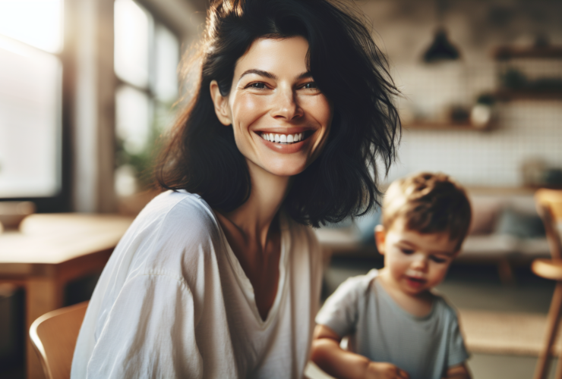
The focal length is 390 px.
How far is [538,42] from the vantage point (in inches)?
210

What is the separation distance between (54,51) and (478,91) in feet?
17.6

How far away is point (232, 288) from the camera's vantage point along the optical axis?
743 millimetres

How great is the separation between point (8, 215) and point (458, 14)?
6.00 meters

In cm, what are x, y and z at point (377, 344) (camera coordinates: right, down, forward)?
(26, 41, 103)

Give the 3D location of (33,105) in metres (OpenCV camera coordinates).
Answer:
(-1.91, -0.65, 2.98)

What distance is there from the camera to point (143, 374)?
22.4 inches

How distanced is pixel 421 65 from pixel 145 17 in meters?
3.91

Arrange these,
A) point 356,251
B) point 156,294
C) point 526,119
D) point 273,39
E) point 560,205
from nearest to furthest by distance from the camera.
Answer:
point 156,294 → point 273,39 → point 560,205 → point 356,251 → point 526,119

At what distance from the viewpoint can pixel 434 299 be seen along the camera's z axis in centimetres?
104

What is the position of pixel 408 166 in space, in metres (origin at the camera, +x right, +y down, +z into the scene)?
(1.93, -0.35, 5.85)

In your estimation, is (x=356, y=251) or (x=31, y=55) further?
(x=356, y=251)

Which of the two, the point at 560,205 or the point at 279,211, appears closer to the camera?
the point at 279,211

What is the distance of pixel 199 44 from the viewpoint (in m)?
0.90

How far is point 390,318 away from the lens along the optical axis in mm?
1021

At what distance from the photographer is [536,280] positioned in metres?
4.32

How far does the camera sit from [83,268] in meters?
1.50

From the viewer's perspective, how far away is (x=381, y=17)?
5.87m

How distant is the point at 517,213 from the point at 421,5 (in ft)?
10.8

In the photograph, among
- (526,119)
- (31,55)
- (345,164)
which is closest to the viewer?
(345,164)

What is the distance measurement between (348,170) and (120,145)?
337 centimetres

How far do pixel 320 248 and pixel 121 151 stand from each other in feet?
10.4
